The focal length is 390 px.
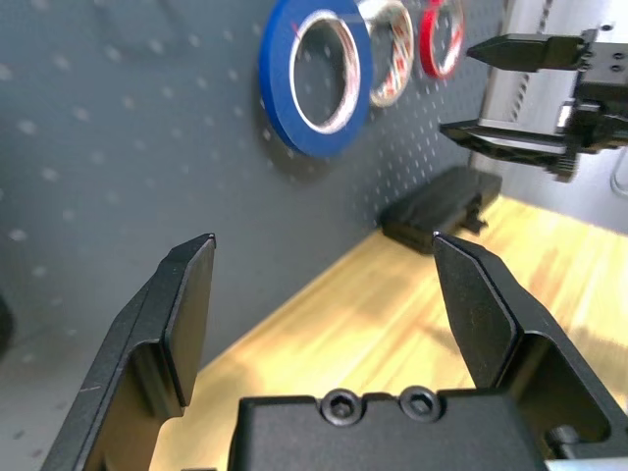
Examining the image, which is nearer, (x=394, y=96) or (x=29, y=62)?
(x=29, y=62)

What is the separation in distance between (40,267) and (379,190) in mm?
358

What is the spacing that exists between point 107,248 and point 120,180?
42mm

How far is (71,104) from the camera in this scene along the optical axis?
0.596 feet

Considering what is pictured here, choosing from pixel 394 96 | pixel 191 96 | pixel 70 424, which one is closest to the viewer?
pixel 70 424

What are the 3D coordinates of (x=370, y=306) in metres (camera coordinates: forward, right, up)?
(0.416, 0.061, -0.075)

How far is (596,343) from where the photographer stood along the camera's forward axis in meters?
0.375

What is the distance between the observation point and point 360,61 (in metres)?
0.324

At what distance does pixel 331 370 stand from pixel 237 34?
28.2 cm

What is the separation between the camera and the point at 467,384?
344 millimetres

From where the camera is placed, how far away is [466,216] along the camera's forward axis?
524 millimetres

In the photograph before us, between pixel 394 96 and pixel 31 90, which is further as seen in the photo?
pixel 394 96

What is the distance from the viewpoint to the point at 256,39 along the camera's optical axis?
252 millimetres

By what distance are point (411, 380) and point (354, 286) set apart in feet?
0.407

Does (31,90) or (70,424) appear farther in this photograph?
(31,90)

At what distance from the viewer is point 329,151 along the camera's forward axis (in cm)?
34.0

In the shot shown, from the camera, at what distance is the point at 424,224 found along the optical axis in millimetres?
475

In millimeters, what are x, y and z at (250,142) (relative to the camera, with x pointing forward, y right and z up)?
(282, -46, 69)

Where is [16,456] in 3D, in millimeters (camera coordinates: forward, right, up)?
(235, -182, -135)

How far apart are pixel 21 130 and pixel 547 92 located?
0.953m

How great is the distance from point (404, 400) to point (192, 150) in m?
0.221

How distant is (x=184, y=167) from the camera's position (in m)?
0.246

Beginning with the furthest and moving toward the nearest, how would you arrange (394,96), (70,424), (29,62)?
1. (394,96)
2. (29,62)
3. (70,424)
